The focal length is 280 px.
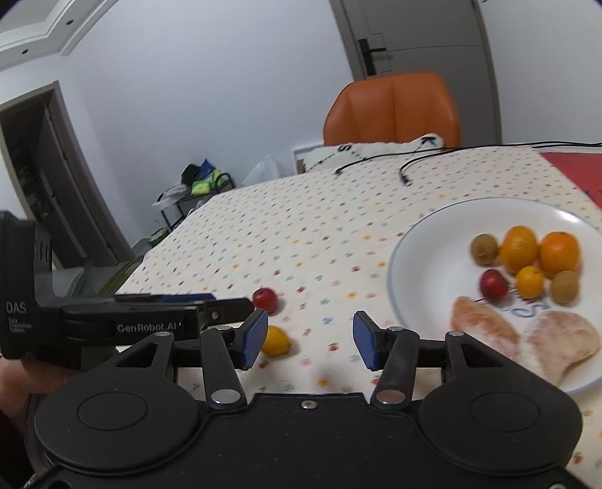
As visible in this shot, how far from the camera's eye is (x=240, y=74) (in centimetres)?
152.8

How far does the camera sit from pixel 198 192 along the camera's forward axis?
1824 mm

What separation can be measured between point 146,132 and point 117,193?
2.698 feet

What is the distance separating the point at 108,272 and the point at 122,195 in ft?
2.791

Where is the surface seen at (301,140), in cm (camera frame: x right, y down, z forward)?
(-5.2, -70.3, 173.2)

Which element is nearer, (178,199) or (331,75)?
(331,75)

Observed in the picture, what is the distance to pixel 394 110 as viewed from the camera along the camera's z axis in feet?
2.731

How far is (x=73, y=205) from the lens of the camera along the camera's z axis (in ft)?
7.142

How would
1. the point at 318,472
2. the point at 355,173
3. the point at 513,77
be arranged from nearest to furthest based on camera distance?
the point at 318,472 → the point at 355,173 → the point at 513,77

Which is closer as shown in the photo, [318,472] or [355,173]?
[318,472]

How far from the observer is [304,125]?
167.3 cm

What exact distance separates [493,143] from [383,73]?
819 millimetres

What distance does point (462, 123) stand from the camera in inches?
55.97

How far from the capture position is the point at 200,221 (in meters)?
0.518

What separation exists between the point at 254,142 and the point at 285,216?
1.570 m

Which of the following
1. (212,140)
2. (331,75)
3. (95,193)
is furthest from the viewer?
(95,193)

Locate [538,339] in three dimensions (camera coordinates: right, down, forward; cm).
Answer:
(12.3, 4.9, 10.8)

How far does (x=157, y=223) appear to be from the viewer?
2.267 m

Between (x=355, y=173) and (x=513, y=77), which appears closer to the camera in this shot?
(x=355, y=173)

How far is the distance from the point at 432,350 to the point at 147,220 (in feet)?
9.373

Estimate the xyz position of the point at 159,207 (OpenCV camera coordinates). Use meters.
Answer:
(-1.173, -0.318, 1.960)

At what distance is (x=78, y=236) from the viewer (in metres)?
2.441

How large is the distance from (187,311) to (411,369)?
0.129 metres
